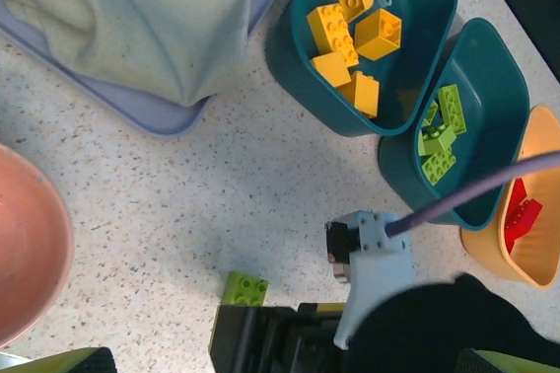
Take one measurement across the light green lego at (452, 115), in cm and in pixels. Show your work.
Physical span ≈ 6.5 cm
Edges: (446, 86), (457, 134)
Span in pixels = √((457 − 446)² + (134 − 86)²) = 49 px
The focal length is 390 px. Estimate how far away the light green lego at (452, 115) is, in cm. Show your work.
Depth = focal length × physical span / span in pixels = 390 × 6.5 / 49 = 51.7 cm
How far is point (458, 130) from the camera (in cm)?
51.7
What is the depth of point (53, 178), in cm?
27.6
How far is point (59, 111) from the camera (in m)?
0.279
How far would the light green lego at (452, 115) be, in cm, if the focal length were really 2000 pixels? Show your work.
Depth = focal length × physical span / span in pixels = 2000 × 6.5 / 49 = 265.3 cm
